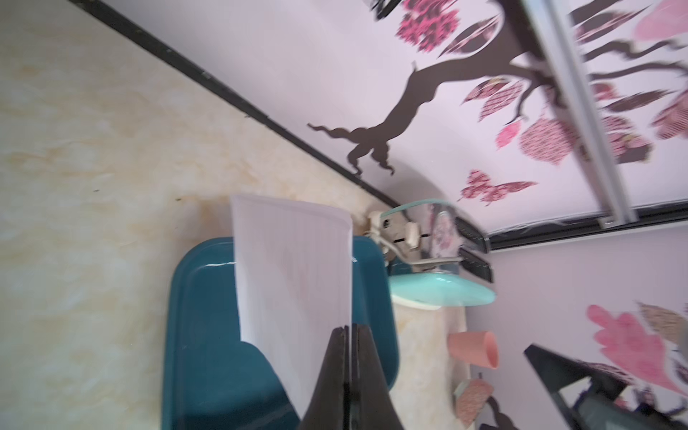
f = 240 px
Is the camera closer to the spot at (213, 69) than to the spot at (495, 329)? Yes
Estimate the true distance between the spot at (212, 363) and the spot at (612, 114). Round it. 72 cm
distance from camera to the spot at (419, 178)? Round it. 65 cm
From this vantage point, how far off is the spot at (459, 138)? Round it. 51 cm
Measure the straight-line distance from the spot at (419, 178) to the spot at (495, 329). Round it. 53 cm
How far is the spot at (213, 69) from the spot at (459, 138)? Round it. 49 cm
